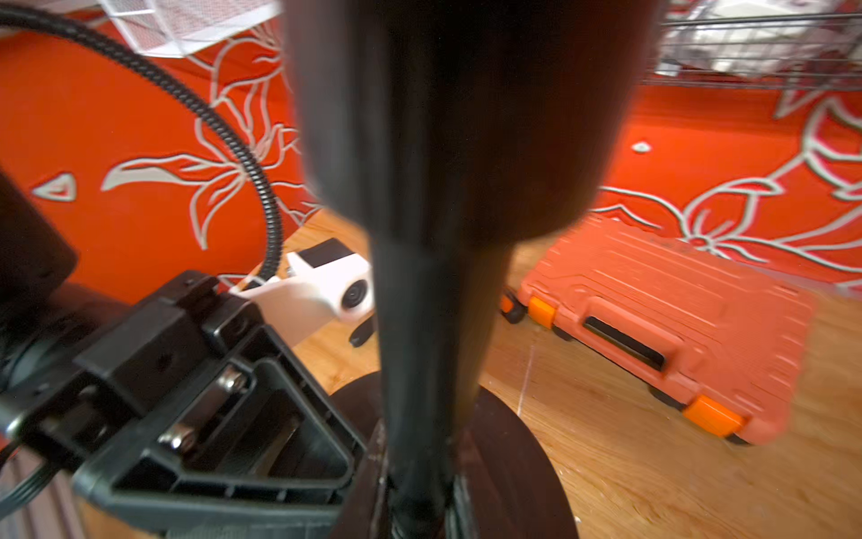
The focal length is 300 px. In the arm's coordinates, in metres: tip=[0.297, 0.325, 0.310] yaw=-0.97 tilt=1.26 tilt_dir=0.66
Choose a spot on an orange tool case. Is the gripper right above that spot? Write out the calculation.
Orange tool case: pixel (683, 315)
Where the gripper would land: (423, 435)
Gap right in the image ≈ 0.265 m
Gap up in the image ≈ 0.180 m
Image right, in the arm's axes = (cos(yaw), sin(yaw)) = (cos(-0.97), sin(-0.97)) = (0.565, -0.825)
Image up, in the arm's axes = (-sin(yaw), cos(yaw)) = (0.825, 0.565)
Move = gap right × image right + gap up × image up = 0.265 × (0.565, -0.825) + 0.180 × (0.825, 0.565) = (0.298, -0.117) m
New position = tip + move = (0.297, 0.325) + (0.298, -0.117) = (0.595, 0.208) m
Distance to move = √(0.298² + (-0.117)²) = 0.320 m
Lined up (within 0.02 m)? 0.320 ≥ 0.02, so no
